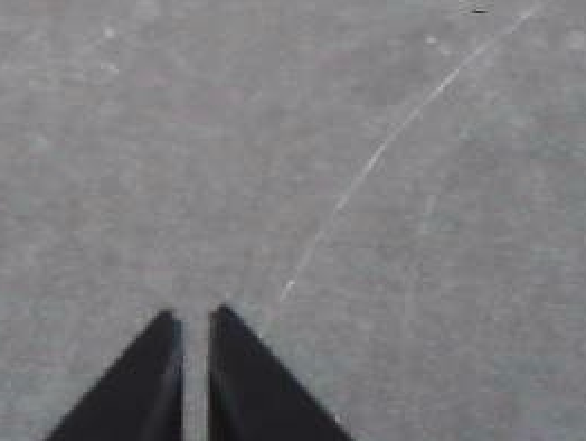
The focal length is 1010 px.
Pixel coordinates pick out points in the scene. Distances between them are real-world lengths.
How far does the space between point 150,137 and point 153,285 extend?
0.241ft

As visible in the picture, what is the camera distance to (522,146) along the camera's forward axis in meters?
0.382

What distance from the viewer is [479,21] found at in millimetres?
455

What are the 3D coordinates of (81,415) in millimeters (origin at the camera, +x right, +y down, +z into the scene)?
(-20, 18, 96)

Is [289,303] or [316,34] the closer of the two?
[289,303]

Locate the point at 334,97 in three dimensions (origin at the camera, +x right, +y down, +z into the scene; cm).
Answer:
(1.6, -4.7, 38.9)

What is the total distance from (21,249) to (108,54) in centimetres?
11.7

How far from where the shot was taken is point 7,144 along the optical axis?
334 millimetres

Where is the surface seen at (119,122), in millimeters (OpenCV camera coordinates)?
(-62, -35, 355)

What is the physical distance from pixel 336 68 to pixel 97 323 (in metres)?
0.170

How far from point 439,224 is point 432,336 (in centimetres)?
5.1

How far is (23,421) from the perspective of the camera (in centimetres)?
25.2

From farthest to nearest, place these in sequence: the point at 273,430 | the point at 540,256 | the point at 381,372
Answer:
the point at 540,256
the point at 381,372
the point at 273,430

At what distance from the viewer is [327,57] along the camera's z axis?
412 mm

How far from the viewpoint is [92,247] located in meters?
0.304

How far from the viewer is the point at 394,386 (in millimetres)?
283

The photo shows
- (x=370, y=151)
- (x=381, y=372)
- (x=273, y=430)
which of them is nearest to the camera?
(x=273, y=430)

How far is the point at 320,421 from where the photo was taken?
0.316ft

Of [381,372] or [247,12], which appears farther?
[247,12]

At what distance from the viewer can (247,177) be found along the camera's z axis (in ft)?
1.120

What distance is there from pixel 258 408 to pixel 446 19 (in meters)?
0.377

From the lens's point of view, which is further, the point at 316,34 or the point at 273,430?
the point at 316,34

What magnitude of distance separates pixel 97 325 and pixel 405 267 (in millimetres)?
98
